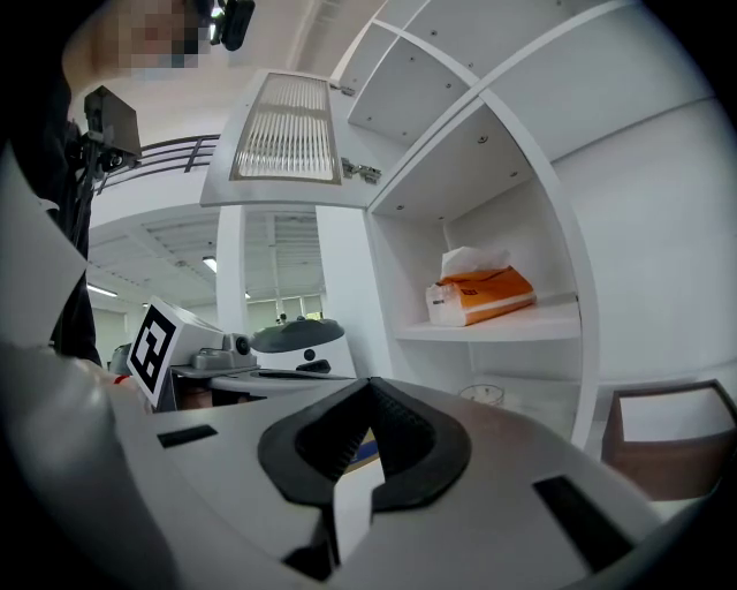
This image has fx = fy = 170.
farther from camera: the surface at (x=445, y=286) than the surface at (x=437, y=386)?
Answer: no
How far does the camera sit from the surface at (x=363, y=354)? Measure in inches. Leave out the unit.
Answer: 39.9
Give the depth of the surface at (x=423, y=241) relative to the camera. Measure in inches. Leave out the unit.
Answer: 15.0
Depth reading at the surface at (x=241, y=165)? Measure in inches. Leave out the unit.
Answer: 8.9
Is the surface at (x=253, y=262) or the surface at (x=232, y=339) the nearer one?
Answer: surface at (x=232, y=339)
